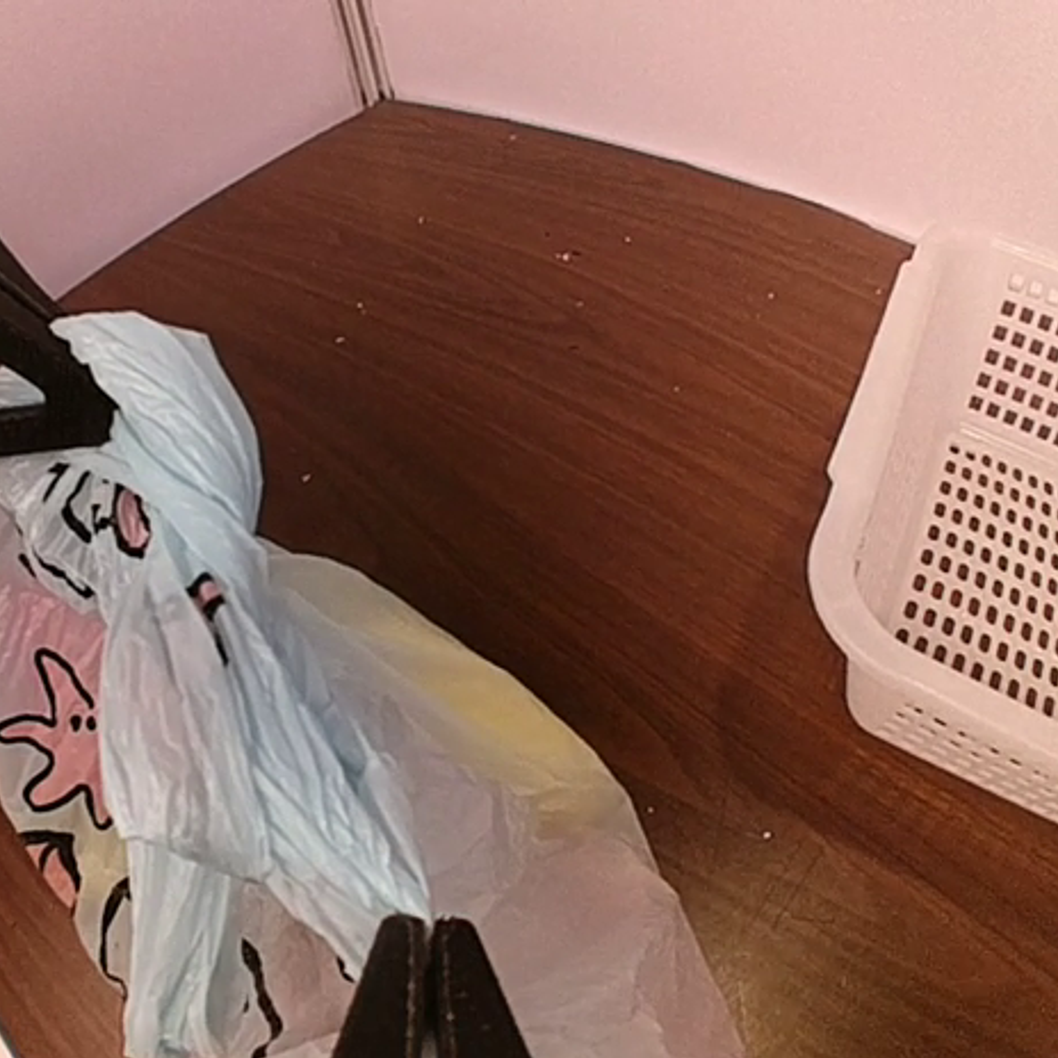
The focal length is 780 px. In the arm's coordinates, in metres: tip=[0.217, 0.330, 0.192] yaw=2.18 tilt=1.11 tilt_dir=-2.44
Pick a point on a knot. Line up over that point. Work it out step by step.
Knot: pixel (190, 514)
Going straight down, the gripper lands at: (533, 1027)
Error right in the image ≈ -0.041 m
Error up in the image ≈ 0.072 m
Image right, in the arm's axes = (cos(yaw), sin(yaw)) = (cos(2.18), sin(2.18)) = (-0.572, 0.820)
Image up, in the arm's axes = (-sin(yaw), cos(yaw)) = (-0.820, -0.572)
Move = error right × image right + error up × image up = -0.041 × (-0.572, 0.820) + 0.072 × (-0.820, -0.572) = (-0.036, -0.075) m
New position = tip + move = (0.217, 0.330) + (-0.036, -0.075) = (0.181, 0.255) m
Length of the move = √((-0.036)² + (-0.075)²) = 0.083 m
Lined up before moving (within 0.02 m)? 0.083 ≥ 0.02, so no
